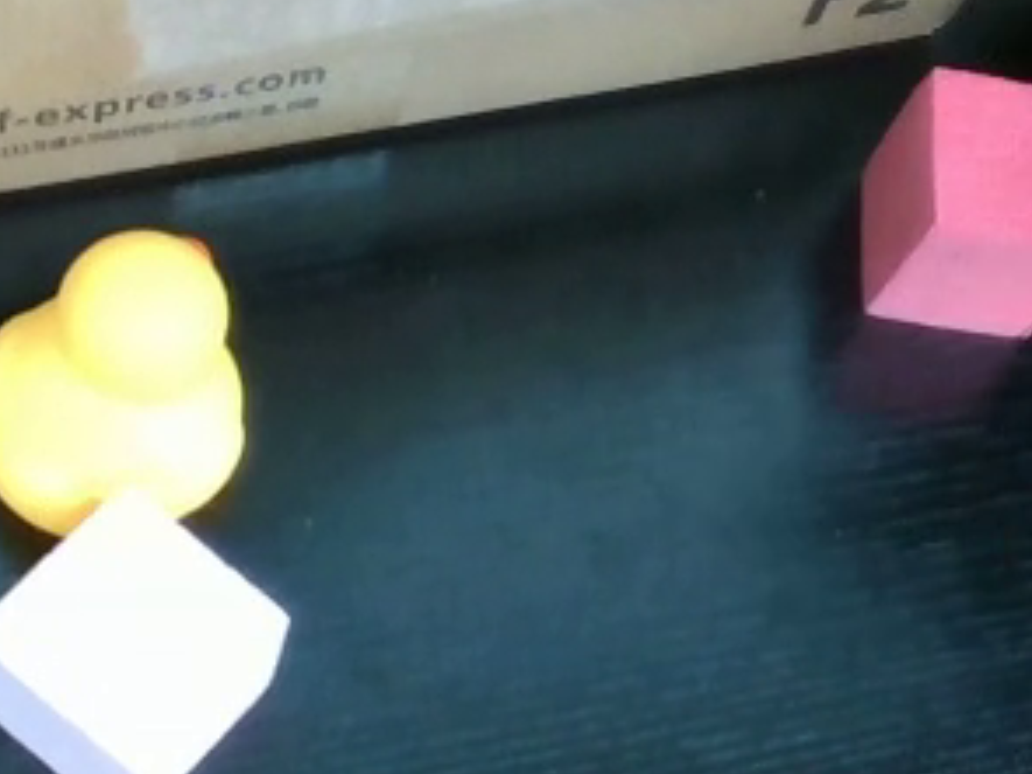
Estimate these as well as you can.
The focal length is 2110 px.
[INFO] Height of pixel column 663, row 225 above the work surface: 0.0 in
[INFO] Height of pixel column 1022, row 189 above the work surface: 1.3 in
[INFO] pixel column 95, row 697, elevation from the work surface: 1.4 in
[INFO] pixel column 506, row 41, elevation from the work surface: 1.4 in
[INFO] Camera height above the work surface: 14.1 in
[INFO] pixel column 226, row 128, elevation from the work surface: 0.7 in
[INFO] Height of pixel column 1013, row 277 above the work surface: 0.8 in
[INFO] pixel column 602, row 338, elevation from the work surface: 0.0 in
